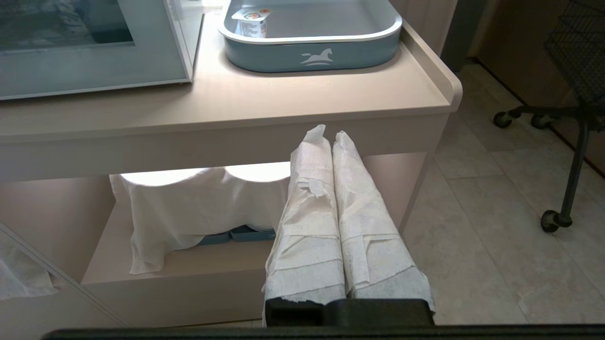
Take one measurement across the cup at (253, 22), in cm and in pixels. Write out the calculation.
Real size ≈ 6.3 cm
Opposite edges: (232, 19), (266, 24)
Size in the image = sqrt((266 - 232)^2 + (24 - 19)^2) = 34 px
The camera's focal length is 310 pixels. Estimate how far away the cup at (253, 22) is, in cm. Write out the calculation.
Distance = focal length * real size / size in the image = 310 * 6.3 / 34 = 57.4 cm
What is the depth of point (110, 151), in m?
0.482
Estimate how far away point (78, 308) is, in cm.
89.8
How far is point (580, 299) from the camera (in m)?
1.178
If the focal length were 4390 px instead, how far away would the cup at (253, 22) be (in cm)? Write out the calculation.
Distance = focal length * real size / size in the image = 4390 * 6.3 / 34 = 813.4 cm
